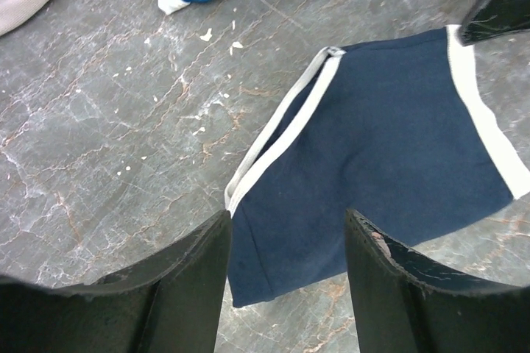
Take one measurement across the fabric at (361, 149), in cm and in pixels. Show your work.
Physical size ~ 20.8 cm
Opposite edges: (225, 201), (483, 104)
Apparent size = sqrt((483 - 225)**2 + (201 - 104)**2) = 276 px
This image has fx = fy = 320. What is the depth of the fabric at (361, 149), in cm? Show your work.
Distance from the camera = focal length * physical size / apparent size = 320 * 20.8 / 276 = 24.1 cm
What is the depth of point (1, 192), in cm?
22.6
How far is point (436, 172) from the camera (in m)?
0.231
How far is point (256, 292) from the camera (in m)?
0.218
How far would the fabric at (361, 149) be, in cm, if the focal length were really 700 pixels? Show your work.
Distance from the camera = focal length * physical size / apparent size = 700 * 20.8 / 276 = 52.8 cm
